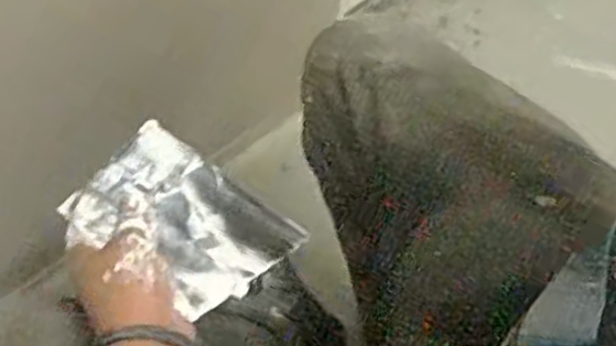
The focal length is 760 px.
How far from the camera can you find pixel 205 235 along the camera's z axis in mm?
489

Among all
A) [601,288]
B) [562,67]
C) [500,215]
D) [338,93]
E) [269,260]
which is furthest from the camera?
[562,67]

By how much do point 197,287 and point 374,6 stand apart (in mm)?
740

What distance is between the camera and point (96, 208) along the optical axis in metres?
0.490

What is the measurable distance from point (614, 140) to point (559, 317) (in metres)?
0.766

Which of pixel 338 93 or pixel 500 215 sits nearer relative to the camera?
pixel 500 215

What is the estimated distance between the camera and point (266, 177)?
1.055 meters

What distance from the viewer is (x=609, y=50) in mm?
1135

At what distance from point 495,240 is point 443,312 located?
61mm

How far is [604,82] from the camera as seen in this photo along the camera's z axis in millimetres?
1114

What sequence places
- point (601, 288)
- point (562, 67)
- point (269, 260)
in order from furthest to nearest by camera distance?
point (562, 67)
point (269, 260)
point (601, 288)

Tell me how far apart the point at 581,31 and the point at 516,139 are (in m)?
0.672

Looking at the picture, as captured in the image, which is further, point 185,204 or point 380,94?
point 380,94

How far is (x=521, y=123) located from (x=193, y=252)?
25.7 cm

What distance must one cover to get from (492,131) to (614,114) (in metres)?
0.624

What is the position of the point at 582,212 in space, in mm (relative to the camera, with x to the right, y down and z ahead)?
(185, 27, 524)

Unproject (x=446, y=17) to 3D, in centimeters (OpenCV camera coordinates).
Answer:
(20.3, -22.8, 113.3)

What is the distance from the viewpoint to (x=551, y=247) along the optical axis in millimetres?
515

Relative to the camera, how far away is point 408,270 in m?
0.528

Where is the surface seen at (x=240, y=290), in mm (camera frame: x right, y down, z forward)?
(-41, 72, 463)

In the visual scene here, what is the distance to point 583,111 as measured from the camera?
1.104 m

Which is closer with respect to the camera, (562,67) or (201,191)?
(201,191)

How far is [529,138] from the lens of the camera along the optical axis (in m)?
0.556
